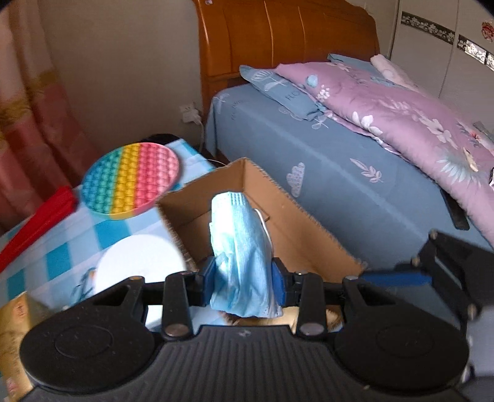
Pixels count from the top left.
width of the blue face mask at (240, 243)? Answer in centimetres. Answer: Approximately 3.7 centimetres.
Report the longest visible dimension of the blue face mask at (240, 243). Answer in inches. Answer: About 3.1 inches.
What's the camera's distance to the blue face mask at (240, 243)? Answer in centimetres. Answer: Depth: 13.8 centimetres.
